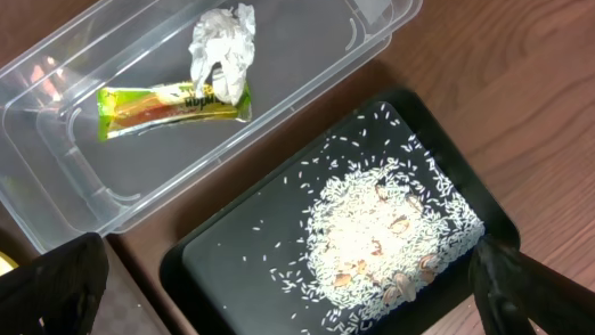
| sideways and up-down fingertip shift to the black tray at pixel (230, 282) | Left by 5cm, down by 20cm |
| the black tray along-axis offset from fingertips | 18cm |
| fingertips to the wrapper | 26cm |
